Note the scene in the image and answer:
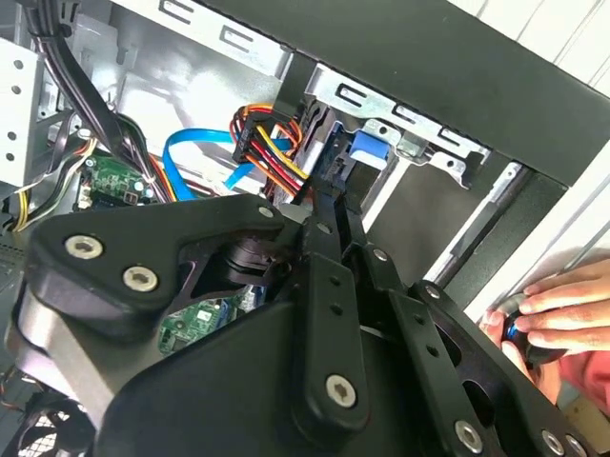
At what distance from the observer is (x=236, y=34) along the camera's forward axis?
0.441 ft

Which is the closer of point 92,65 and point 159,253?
point 159,253

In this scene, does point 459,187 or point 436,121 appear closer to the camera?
point 436,121

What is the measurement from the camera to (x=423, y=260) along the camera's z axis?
21.6cm

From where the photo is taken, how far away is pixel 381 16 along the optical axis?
5.14 inches

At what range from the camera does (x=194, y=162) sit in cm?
33.5

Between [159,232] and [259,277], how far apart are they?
0.039 m

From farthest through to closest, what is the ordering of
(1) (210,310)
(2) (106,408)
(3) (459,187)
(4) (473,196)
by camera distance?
(1) (210,310), (3) (459,187), (4) (473,196), (2) (106,408)

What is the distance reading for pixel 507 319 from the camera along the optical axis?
1.336ft

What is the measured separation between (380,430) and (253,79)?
0.286m

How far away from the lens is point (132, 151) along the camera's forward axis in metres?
0.245

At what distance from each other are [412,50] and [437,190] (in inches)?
4.90

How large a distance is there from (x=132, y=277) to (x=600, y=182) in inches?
16.88

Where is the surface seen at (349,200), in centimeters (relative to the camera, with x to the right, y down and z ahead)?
(1.9, -1.1, 15.4)

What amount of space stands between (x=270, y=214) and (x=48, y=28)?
138mm

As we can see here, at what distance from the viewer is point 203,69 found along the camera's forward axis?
11.68 inches

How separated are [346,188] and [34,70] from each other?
0.449 feet

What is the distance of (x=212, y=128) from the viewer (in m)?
0.320

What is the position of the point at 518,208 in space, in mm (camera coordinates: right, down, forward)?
(96, -8, 166)

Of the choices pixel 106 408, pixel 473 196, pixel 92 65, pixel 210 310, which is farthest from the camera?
pixel 210 310

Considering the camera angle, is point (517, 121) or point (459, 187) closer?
point (517, 121)

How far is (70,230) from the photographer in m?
0.070

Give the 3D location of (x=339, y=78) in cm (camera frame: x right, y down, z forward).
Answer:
(1.4, -5.6, 14.3)
